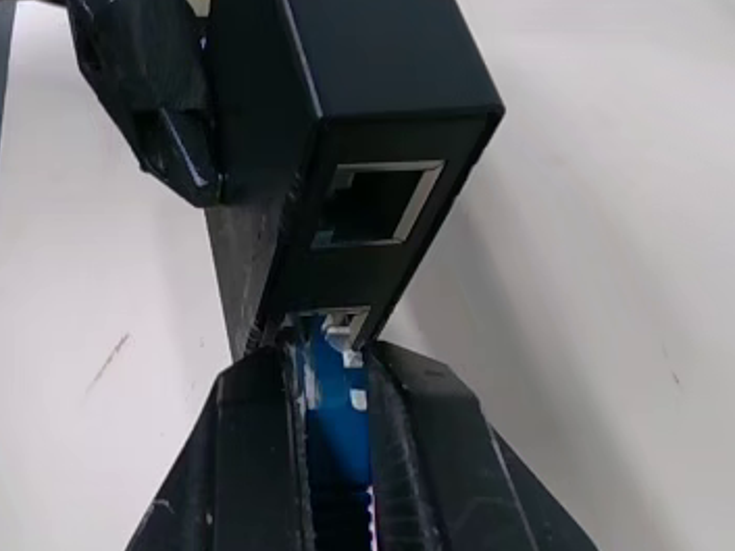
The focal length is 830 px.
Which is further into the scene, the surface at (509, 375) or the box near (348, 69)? The surface at (509, 375) is further.
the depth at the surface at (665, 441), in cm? Estimated at 17.8 centimetres.
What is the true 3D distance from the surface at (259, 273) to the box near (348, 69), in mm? It comes to 27 millimetres.
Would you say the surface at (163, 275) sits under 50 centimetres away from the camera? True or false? True
